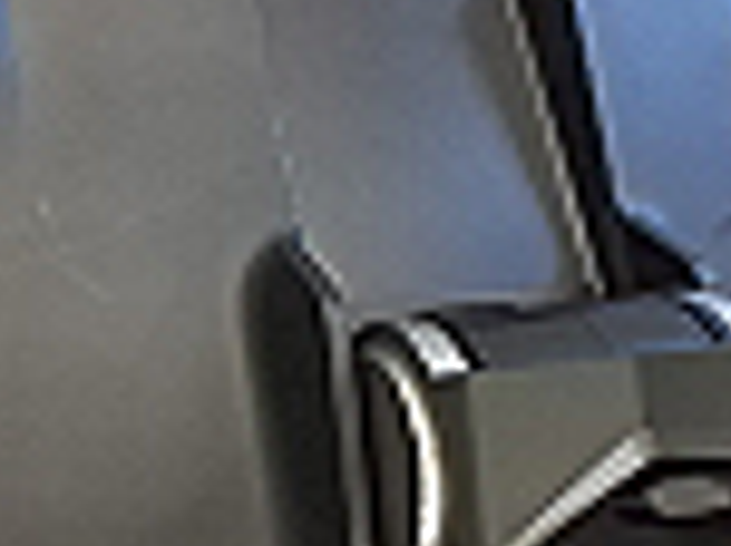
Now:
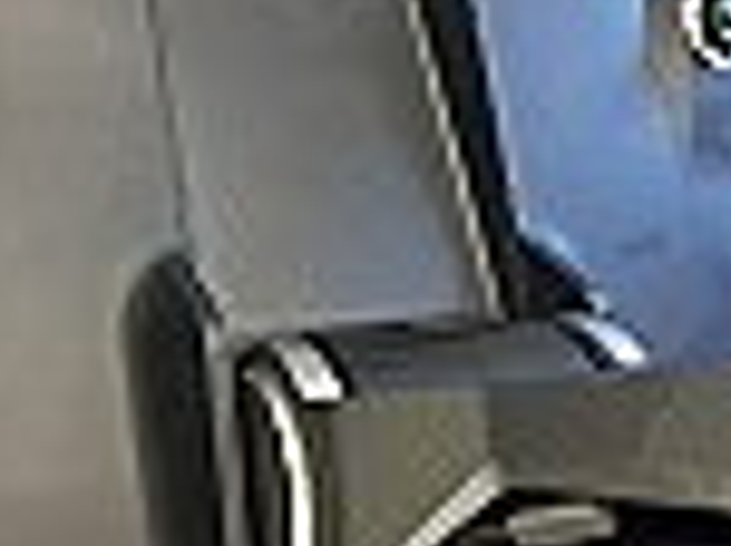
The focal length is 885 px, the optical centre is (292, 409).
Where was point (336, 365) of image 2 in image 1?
[460, 342]
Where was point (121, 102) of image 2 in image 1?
[232, 88]
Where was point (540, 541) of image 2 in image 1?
[675, 511]
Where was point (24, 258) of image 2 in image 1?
[145, 242]
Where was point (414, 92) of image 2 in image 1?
[512, 74]
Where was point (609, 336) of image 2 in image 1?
[724, 307]
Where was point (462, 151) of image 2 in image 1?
[560, 130]
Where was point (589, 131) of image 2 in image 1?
[688, 105]
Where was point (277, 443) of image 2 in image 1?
[404, 418]
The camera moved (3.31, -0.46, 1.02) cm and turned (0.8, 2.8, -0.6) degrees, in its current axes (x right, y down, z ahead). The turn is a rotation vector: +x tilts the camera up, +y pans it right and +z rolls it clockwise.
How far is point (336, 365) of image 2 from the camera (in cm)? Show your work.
In image 1: (460, 342)
Lens distortion: small
Without the rotation = (460, 342) rotated by (-0.8, -2.8, 0.6) degrees = (416, 356)
Shift in x = 416 - 336 = 80 px
Pixels from centre = 416 - 292 = 124 px
Depth = (focal length * move right - pixels from centre * move ahead) / shift = (885 * 3.31 - 124 * 1.02) / 80 = (2929.35 - 126.48) / 80 = 2802.87 / 80 = 35.0 cm
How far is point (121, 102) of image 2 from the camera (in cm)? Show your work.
In image 1: (232, 88)
Lens distortion: small
Without the rotation = (232, 88) rotated by (-0.8, -2.8, 0.6) degrees = (192, 100)
Shift in x = 192 - 121 = 71 px
Pixels from centre = 192 - 292 = -100 px
Depth = (focal length * move right - pixels from centre * move ahead) / shift = (885 * 3.31 - (-100) * 1.02) / 71 = (2929.35 - (-102)) / 71 = 3031.35 / 71 = 42.7 cm
